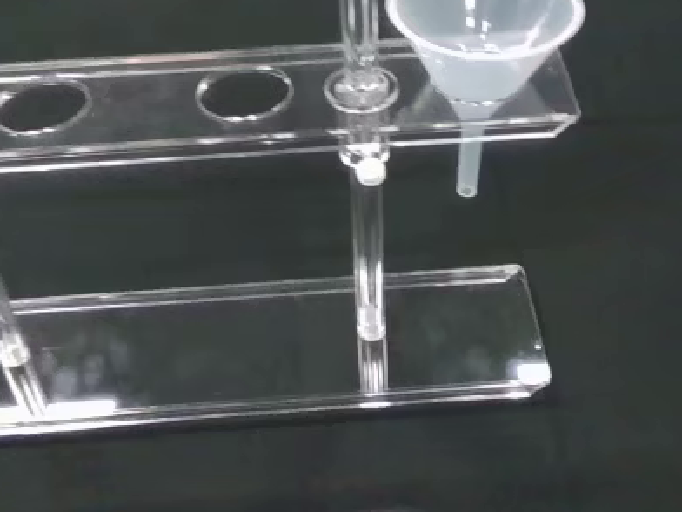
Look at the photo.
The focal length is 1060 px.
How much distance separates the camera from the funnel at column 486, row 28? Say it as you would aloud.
Fifty-two centimetres.
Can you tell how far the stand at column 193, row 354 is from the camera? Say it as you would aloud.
Sixty-three centimetres.
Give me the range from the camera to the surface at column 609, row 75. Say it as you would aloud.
Eighty-two centimetres.
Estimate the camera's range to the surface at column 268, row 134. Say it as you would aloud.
Forty-eight centimetres.
